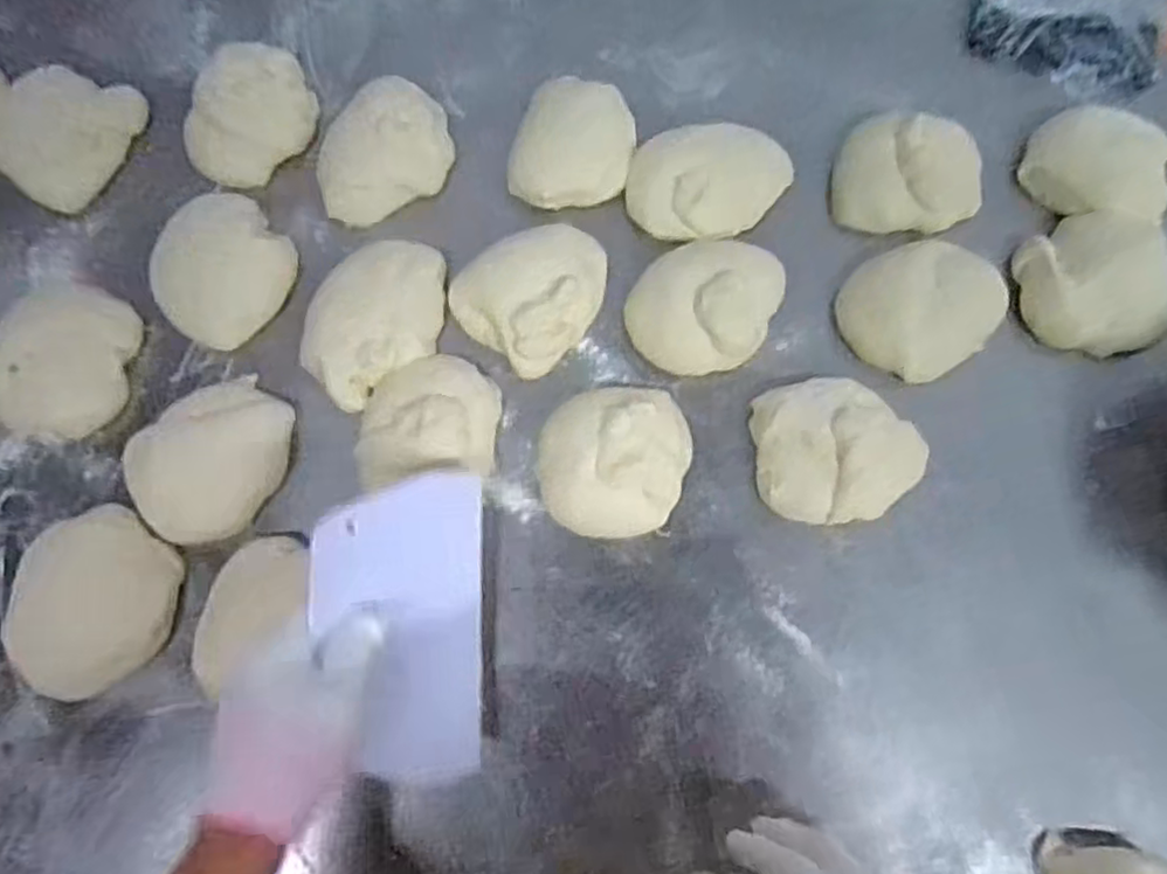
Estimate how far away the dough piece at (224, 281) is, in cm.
60.9
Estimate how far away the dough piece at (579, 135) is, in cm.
64.4
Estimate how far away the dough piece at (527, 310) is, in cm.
61.6
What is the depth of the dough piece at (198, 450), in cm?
56.0
